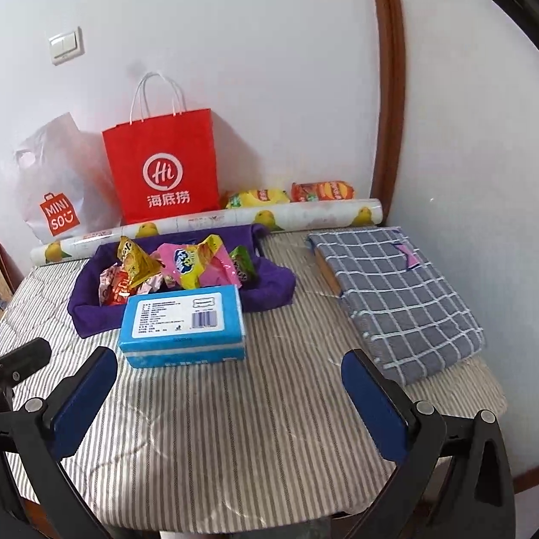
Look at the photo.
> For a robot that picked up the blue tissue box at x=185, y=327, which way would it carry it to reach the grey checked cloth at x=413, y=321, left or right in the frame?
right
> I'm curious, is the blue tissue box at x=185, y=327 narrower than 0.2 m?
Yes.
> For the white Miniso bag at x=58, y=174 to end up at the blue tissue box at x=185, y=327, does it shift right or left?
right
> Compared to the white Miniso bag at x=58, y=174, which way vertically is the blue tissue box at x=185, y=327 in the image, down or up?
down
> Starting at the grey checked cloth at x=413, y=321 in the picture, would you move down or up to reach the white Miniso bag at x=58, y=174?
up
